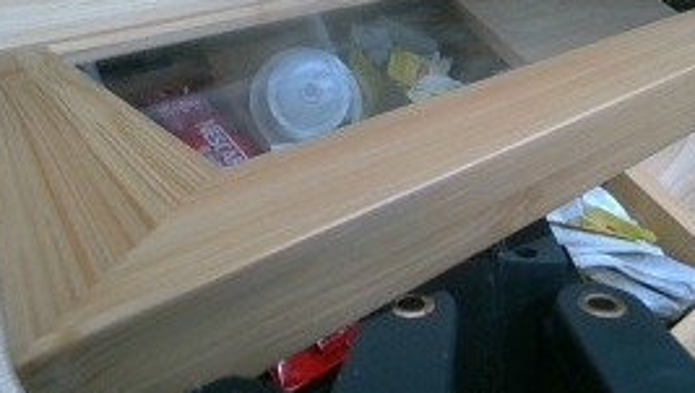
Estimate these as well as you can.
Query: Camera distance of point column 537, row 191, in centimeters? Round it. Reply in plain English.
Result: Roughly 8 centimetres from the viewpoint.
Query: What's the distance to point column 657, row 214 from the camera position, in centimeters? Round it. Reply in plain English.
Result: 23 centimetres.
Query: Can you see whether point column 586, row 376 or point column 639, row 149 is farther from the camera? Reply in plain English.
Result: It's point column 639, row 149.
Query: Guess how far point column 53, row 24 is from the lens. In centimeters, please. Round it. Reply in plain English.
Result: Looks like 37 centimetres.
